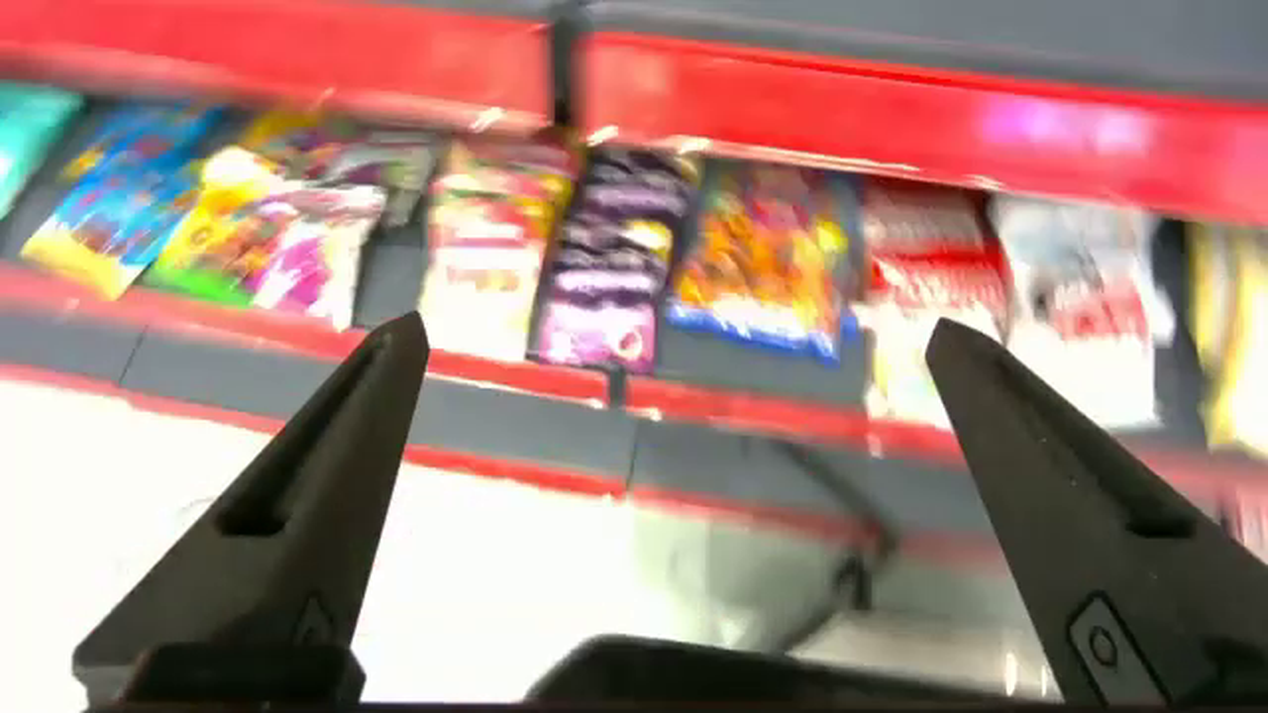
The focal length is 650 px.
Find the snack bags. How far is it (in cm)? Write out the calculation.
Pixel: (593, 258)
Edge pixels: (551, 245), (668, 273)
Size in pixels = √((668 - 551)² + (273 - 245)²) = 120 px
True size ≈ 12.3 cm
Distance = focal length × true size / size in pixels = 650 × 12.3 / 120 = 66.6 cm
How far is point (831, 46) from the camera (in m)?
0.230
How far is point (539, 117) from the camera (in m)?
0.265
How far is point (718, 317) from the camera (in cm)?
60.3
